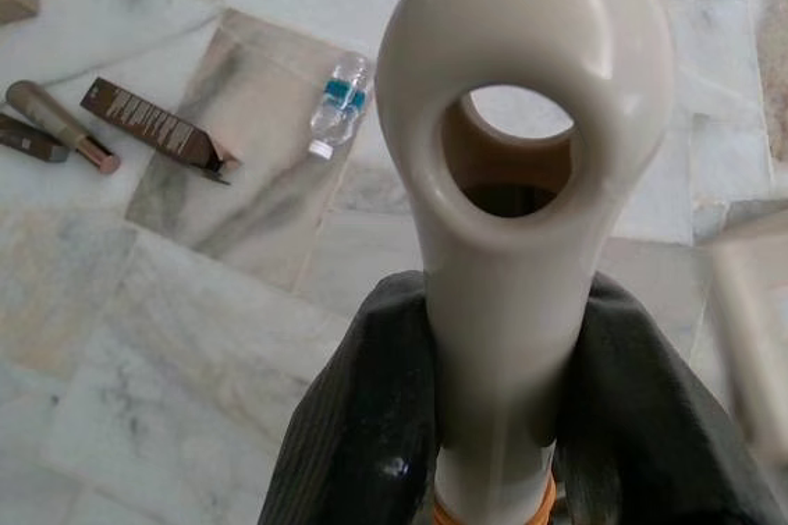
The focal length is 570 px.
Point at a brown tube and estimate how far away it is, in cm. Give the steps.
Pixel: (25, 96)
Edges: (11, 85), (117, 167)
Size in the image = √((117 - 11)² + (167 - 85)²) = 134 px
Physical size ≈ 17.2 cm
Distance = focal length × physical size / size in the image = 570 × 17.2 / 134 = 73.2 cm
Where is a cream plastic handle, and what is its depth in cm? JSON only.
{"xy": [536, 7], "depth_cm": 6.2}
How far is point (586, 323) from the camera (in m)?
0.074
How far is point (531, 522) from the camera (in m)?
0.101
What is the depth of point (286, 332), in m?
0.696
